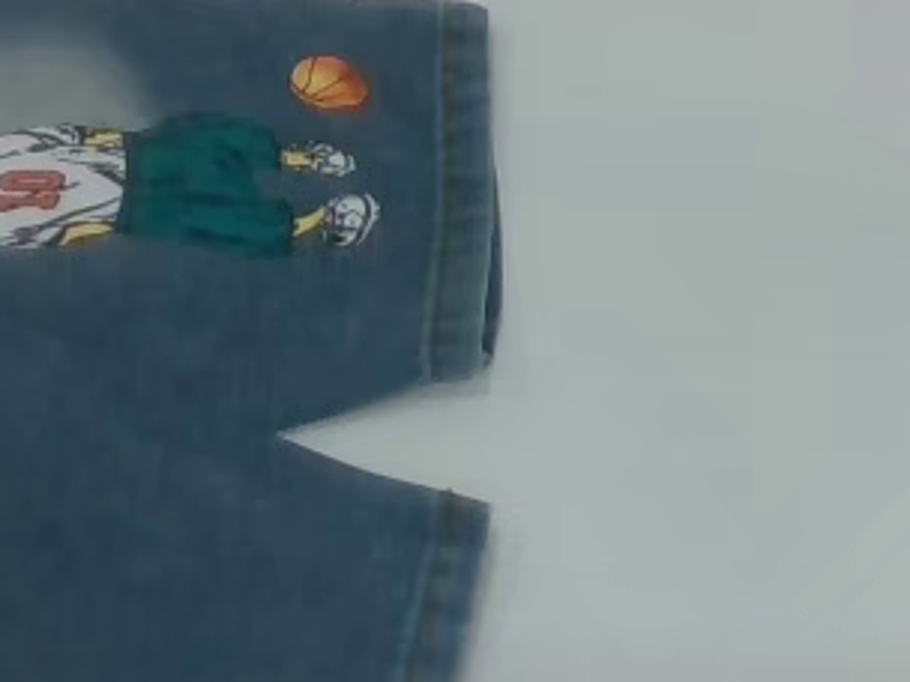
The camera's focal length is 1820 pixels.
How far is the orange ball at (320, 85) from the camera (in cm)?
65.5
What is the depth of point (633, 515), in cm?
54.1
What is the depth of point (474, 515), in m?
0.539
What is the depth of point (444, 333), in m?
0.577
